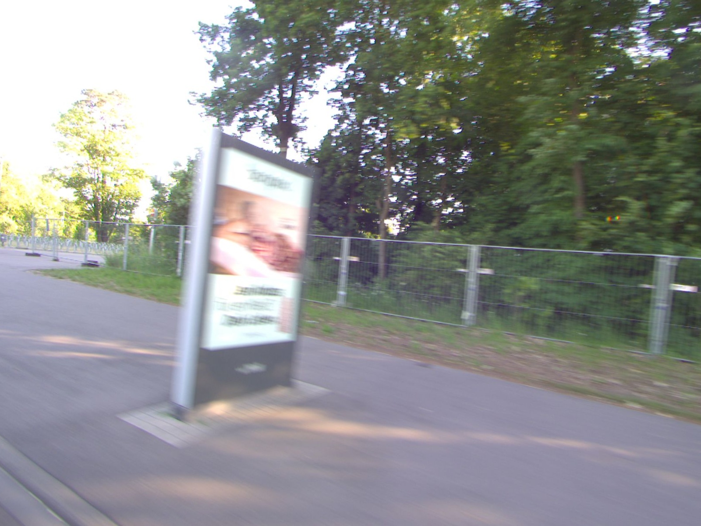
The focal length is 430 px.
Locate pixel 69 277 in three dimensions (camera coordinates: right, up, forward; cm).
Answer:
(-892, -45, 1380)

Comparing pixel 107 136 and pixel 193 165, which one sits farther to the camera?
pixel 107 136

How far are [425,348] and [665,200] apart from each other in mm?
6694

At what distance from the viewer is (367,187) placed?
16.1 metres

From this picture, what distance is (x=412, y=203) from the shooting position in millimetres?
19885

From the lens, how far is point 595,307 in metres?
9.81

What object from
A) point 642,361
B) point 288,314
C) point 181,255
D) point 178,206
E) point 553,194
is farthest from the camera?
point 178,206

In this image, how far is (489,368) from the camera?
6.50 meters

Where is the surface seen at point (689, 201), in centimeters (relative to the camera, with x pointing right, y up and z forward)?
(702, 122, 892)

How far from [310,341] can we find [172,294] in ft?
19.8

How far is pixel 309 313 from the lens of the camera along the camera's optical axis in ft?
33.8

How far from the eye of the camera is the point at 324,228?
1559 cm

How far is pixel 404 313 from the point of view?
36.5ft

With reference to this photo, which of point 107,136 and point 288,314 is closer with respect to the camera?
point 288,314

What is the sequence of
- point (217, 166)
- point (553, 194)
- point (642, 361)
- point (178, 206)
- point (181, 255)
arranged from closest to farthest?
point (217, 166), point (642, 361), point (553, 194), point (181, 255), point (178, 206)

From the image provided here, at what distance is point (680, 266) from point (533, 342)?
328cm

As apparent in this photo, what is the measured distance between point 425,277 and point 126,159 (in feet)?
189

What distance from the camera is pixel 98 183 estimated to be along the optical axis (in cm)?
6293

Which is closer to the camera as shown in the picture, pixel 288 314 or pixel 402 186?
pixel 288 314

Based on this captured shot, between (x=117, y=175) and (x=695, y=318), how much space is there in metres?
61.9

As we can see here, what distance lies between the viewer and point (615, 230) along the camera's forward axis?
9.35 metres

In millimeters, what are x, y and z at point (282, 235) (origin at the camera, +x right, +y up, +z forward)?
(-696, 265, 4434)

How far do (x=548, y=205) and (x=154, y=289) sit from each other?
10759mm
